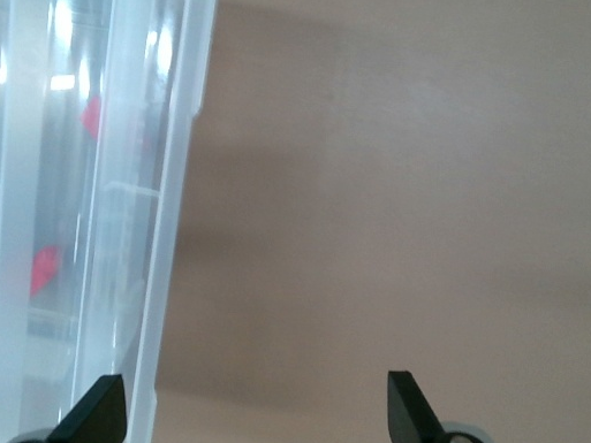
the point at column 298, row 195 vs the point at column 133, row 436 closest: the point at column 133, row 436
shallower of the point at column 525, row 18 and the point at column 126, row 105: the point at column 126, row 105
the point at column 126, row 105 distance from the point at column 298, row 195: 21.8 cm
